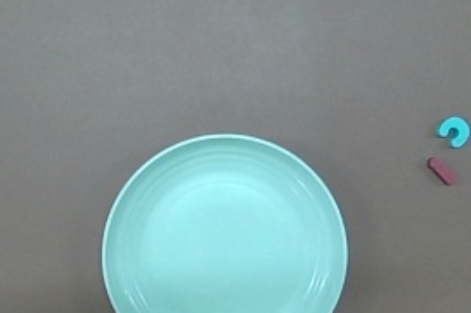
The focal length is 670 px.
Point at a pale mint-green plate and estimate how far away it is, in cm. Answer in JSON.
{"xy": [225, 239], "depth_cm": 55.7}
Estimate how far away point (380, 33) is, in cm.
54.2
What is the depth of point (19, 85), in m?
0.542
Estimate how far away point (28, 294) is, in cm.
56.6
